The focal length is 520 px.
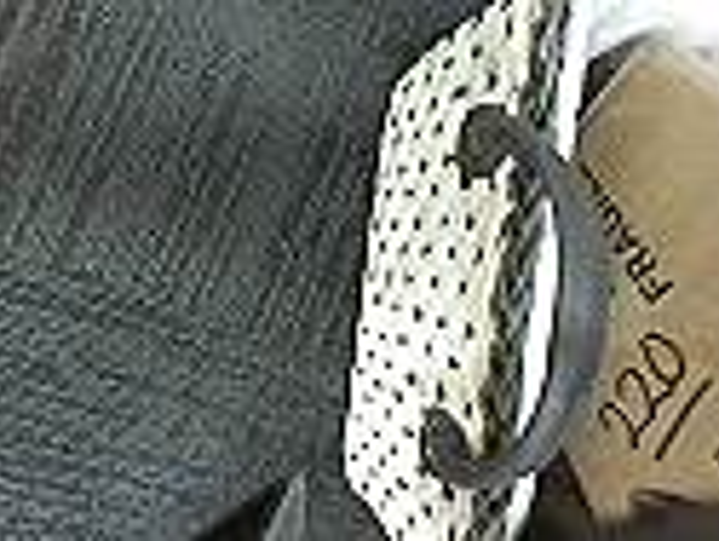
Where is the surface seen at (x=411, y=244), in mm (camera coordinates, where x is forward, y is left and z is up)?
(279, -28, 14)

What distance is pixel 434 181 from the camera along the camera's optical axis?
26.1 cm

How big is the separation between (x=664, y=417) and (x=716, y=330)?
37mm

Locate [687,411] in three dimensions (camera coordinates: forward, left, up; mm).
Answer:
(177, -115, -50)

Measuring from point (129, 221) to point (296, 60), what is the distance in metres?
0.143

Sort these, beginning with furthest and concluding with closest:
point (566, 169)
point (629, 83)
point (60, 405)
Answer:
point (60, 405) > point (629, 83) > point (566, 169)

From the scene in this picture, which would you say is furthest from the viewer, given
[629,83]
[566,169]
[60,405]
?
[60,405]

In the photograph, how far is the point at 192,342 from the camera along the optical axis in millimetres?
316

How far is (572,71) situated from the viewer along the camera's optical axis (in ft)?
0.608

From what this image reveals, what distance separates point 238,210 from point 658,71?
23.0 centimetres

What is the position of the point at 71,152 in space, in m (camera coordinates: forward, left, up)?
(0.294, 0.162, 0.066)

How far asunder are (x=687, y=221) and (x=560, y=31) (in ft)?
0.273

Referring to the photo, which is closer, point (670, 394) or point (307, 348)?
point (670, 394)

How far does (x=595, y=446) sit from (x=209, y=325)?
0.222 meters

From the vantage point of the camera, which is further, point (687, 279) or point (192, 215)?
point (192, 215)

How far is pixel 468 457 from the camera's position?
20.0 centimetres

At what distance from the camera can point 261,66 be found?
32.3 cm

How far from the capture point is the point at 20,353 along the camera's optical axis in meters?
0.289

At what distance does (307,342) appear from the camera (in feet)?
1.103

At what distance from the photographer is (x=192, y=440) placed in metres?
0.317

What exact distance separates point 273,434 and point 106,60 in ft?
0.803

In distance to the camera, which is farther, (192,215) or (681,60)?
(192,215)

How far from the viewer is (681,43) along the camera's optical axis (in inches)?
8.40
